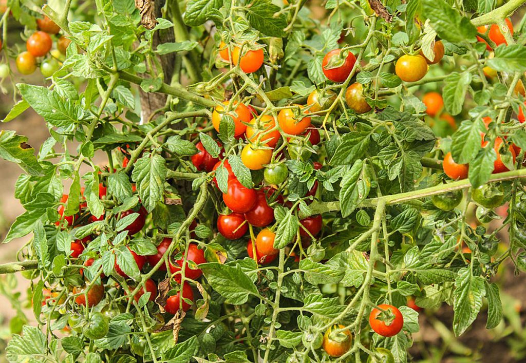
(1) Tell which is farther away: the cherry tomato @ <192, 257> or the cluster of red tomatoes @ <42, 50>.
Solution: The cluster of red tomatoes.
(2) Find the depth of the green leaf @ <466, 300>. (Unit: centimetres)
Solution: 67.2 centimetres.
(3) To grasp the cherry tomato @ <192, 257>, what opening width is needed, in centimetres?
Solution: 2.5 centimetres.
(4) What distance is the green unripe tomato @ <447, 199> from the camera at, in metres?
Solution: 0.685 metres.
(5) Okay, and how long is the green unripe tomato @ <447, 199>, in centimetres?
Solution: 2.6 centimetres.
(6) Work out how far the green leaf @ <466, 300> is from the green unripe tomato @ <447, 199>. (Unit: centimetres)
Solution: 8.3 centimetres.
